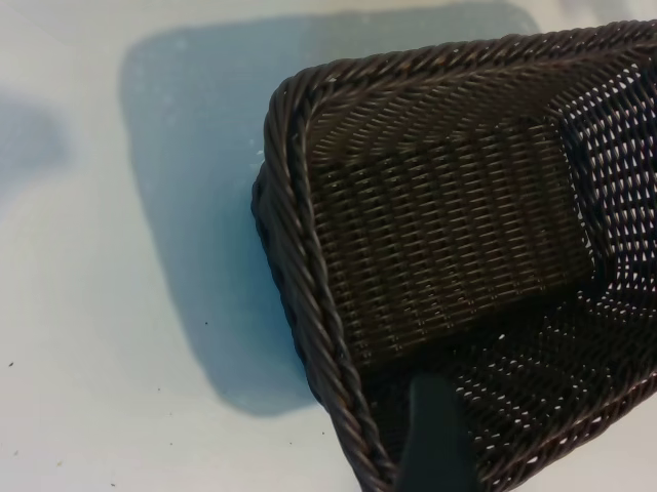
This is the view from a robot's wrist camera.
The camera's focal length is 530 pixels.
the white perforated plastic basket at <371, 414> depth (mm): No white perforated plastic basket in view
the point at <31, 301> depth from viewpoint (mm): 160
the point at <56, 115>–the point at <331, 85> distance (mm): 86
